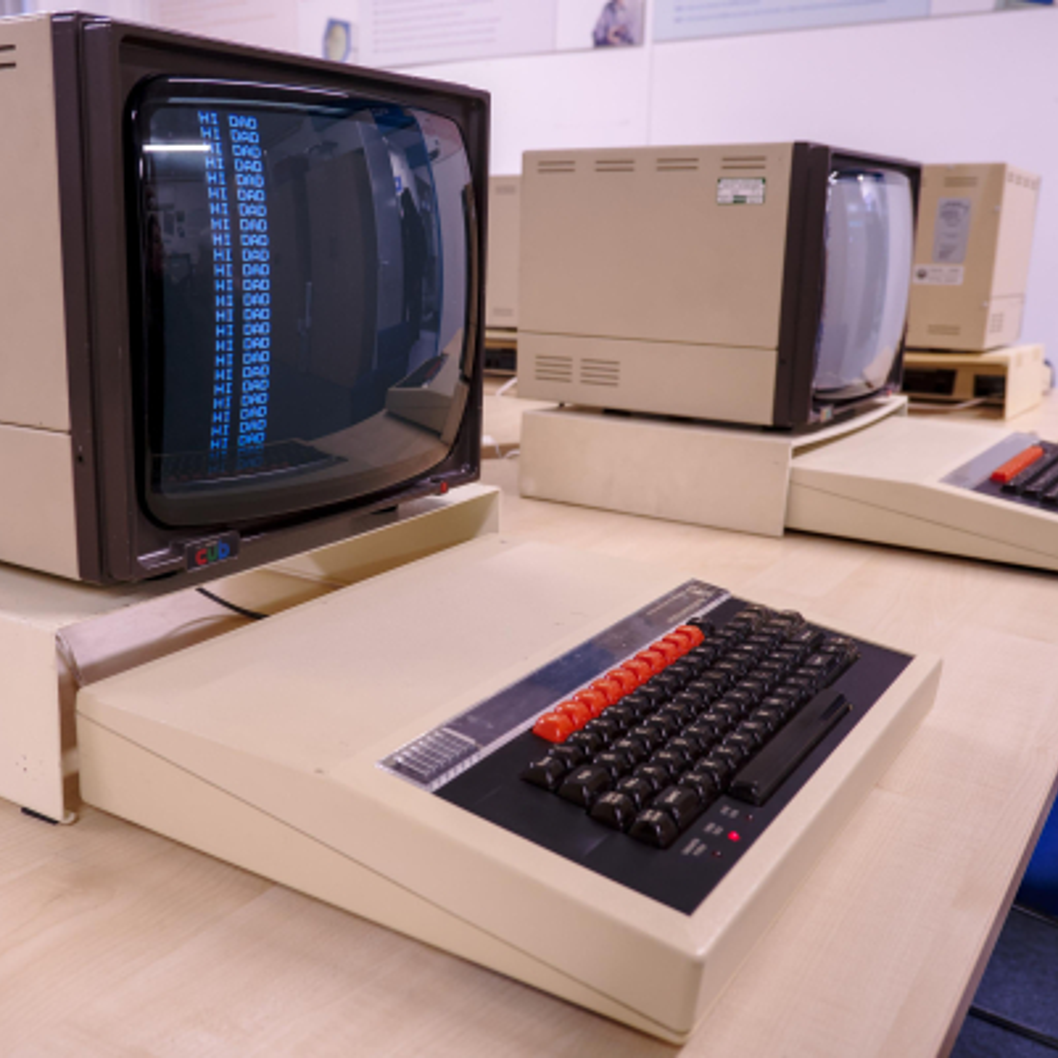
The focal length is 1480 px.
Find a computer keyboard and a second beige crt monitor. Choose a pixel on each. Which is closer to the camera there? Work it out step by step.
Computer keyboard: at (660, 740), depth ≈ 72.3 cm
Second beige crt monitor: at (718, 280), depth ≈ 132.0 cm
Comparison: 72.3 < 132.0
Closer to the camera: computer keyboard
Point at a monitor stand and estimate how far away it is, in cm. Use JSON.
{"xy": [11, 634], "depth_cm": 75.5}
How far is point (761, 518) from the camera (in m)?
1.33
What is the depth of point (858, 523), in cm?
129.0
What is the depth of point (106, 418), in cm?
75.9
